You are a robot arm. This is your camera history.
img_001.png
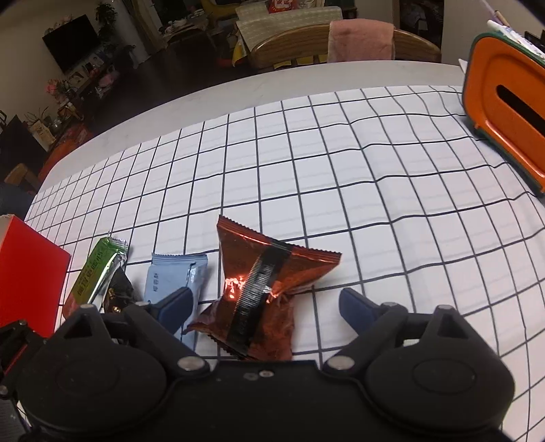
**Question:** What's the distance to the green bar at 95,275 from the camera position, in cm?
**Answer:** Roughly 22.1 centimetres

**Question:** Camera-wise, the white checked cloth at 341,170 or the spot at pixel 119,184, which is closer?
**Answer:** The white checked cloth at 341,170

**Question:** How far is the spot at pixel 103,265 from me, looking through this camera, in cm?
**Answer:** Roughly 22.5 centimetres

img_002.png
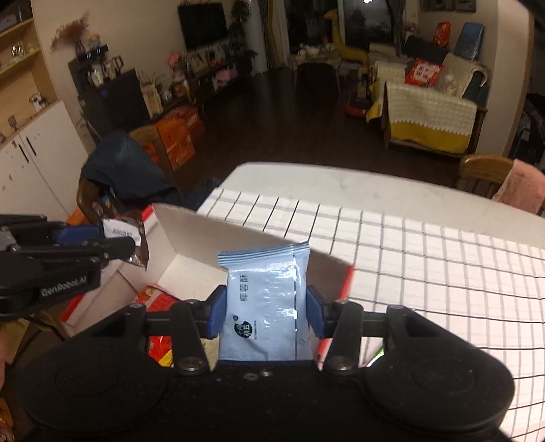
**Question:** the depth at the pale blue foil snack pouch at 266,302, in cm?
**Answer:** Roughly 13.1 centimetres

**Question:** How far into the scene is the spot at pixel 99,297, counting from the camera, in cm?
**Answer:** Roughly 27.0 centimetres

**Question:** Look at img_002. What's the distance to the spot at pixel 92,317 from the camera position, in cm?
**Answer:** Roughly 25.9 centimetres

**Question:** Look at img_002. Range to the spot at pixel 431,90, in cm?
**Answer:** Roughly 130.1 centimetres

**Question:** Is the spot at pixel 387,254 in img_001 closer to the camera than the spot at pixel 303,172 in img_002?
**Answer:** Yes

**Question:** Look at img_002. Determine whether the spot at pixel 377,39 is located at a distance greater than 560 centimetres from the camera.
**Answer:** No

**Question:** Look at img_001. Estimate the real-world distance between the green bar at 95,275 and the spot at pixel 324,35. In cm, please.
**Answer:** Roughly 62.4 centimetres

